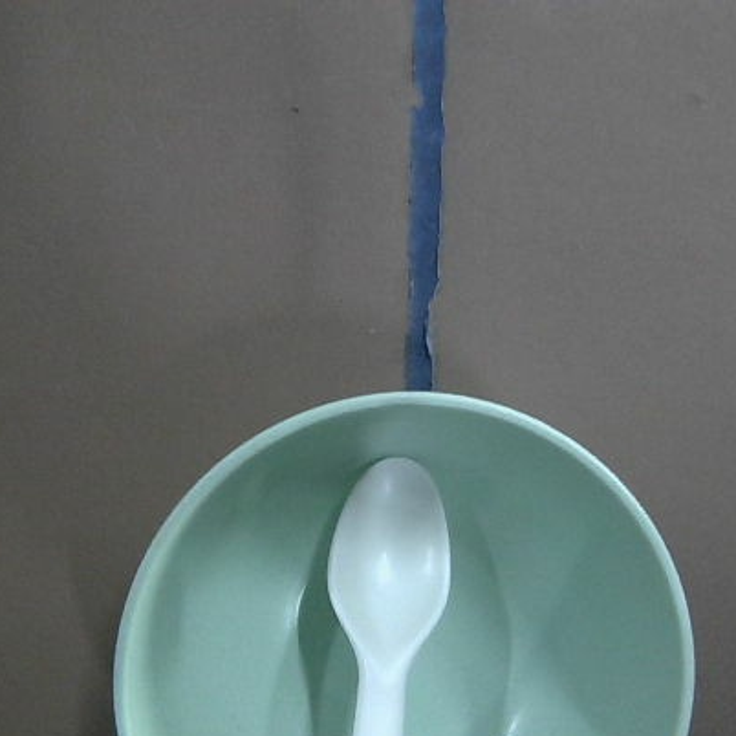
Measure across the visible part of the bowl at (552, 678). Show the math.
Physical size ≈ 14.1 cm
Edges: (119, 635), (691, 635)
Size in pixels = 691 - 119 = 572 px
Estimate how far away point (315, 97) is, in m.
0.249
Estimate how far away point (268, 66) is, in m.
0.248
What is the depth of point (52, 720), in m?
0.254
